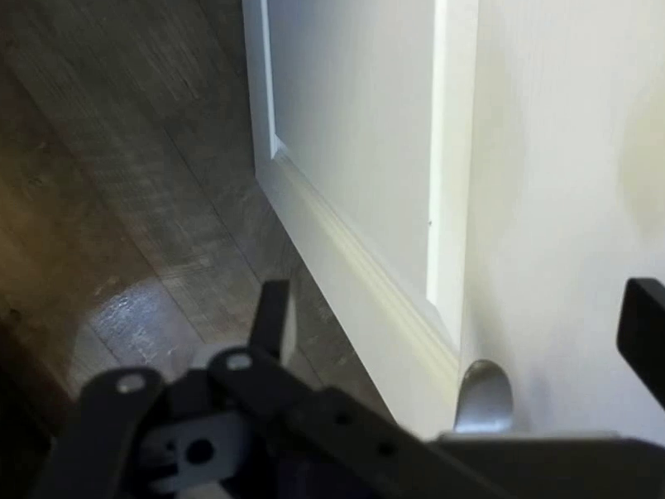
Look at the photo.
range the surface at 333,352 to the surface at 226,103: 56 cm
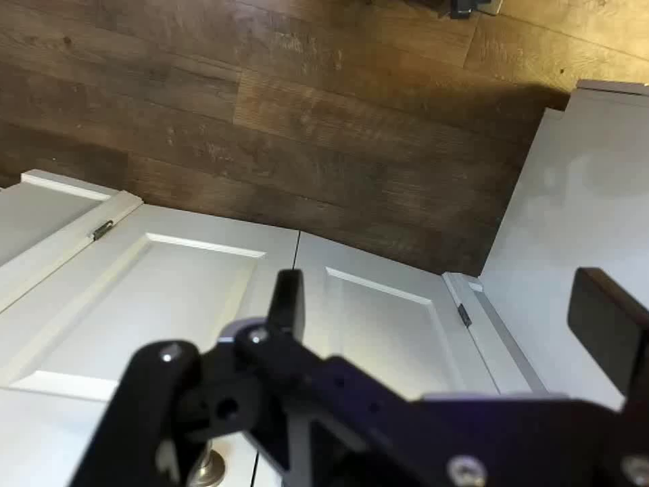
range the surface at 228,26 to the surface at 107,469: 139 cm
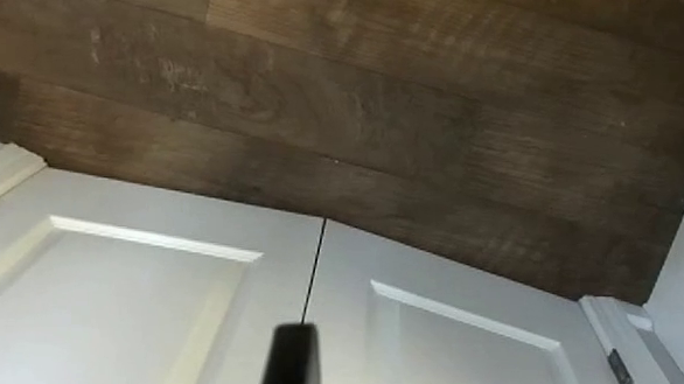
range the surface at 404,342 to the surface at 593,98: 56 cm
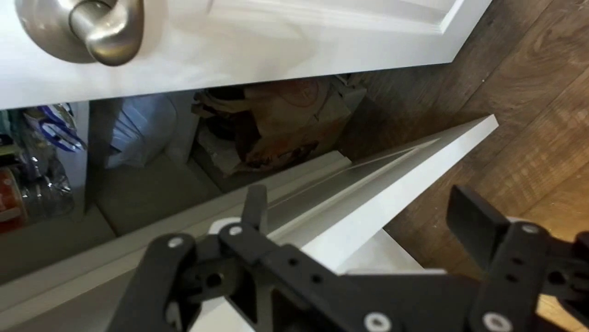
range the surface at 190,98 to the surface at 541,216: 102 cm
